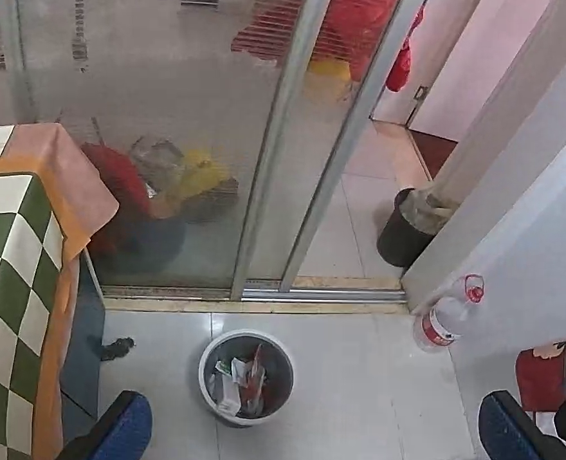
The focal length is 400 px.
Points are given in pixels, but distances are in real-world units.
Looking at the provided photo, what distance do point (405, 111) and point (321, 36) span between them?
178.5 centimetres

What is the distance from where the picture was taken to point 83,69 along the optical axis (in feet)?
2.077

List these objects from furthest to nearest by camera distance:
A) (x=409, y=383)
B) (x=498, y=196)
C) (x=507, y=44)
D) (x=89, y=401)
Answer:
(x=507, y=44)
(x=409, y=383)
(x=498, y=196)
(x=89, y=401)

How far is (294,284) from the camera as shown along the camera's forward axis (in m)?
1.416

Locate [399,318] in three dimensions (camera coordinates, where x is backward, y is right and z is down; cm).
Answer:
(-143.3, 44.4, 33.4)

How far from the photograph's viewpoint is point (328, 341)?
4.286 feet

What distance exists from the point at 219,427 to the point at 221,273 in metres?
0.477

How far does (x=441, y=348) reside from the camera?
1.338m

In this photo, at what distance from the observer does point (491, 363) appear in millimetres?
1142

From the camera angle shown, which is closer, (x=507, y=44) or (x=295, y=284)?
(x=295, y=284)

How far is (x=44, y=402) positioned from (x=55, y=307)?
159mm

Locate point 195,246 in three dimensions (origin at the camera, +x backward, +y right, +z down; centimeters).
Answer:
(-111.3, -25.3, 4.5)

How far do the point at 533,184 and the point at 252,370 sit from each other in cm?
90.5

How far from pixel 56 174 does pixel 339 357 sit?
3.427ft

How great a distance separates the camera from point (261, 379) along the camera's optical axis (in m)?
0.967

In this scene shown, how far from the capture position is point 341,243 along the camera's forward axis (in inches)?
63.10

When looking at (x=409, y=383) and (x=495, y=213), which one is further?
(x=409, y=383)

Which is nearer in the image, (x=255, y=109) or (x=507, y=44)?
(x=255, y=109)

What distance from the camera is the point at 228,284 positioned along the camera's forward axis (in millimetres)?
1295

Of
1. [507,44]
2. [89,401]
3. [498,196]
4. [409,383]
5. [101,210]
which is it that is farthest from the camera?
[507,44]

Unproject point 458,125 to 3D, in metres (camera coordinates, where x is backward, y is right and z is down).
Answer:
(-2.329, 1.128, -0.714)

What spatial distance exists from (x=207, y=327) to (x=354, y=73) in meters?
0.898

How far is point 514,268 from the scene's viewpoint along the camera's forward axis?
1098mm
